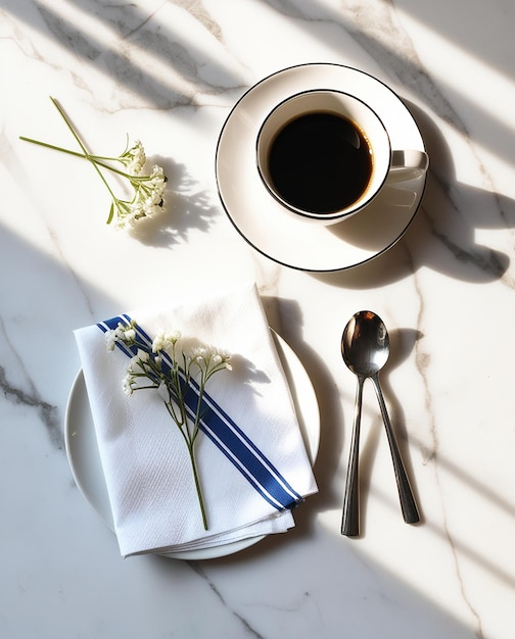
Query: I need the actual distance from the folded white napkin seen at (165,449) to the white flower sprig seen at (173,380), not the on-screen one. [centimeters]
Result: about 5 centimeters
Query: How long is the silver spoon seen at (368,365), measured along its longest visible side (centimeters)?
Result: about 16 centimeters
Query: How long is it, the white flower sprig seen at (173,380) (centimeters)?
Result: about 15 centimeters
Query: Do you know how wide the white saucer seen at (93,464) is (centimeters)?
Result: about 18 centimeters
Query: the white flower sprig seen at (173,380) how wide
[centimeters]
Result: about 7 centimeters
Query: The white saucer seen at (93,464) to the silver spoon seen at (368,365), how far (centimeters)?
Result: about 21 centimeters
